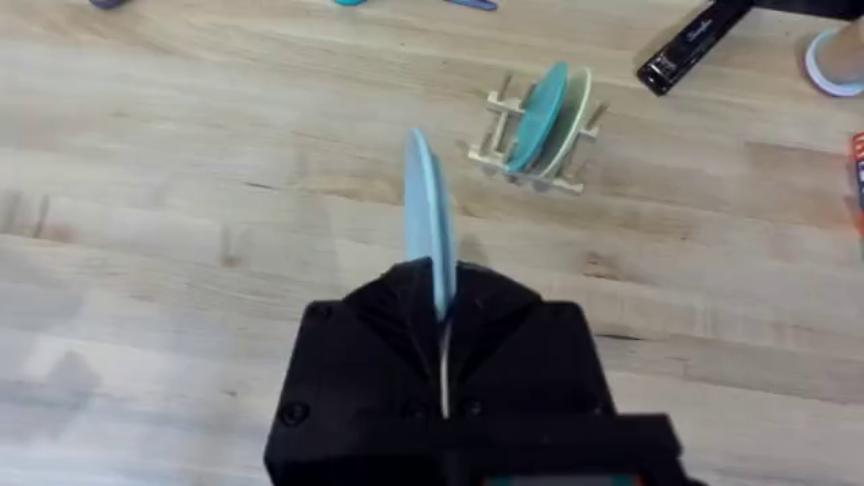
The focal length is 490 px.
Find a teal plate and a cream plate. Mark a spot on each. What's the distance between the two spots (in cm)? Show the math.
Teal plate: at (543, 115), depth: about 44.7 cm
Cream plate: at (578, 111), depth: about 42.8 cm
Offset across the image: about 2.6 cm
Depth offset = 44.7 - 42.8 = 1.9 cm
Straight-line distance = sqrt(offset across the image^2 + depth offset^2) = sqrt(2.6^2 + 1.9^2) = 3.2 cm
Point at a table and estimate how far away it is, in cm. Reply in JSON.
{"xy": [204, 176], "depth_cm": 52.4}
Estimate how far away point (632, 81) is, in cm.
57.1
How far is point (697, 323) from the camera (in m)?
0.511
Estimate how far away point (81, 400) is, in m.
0.471
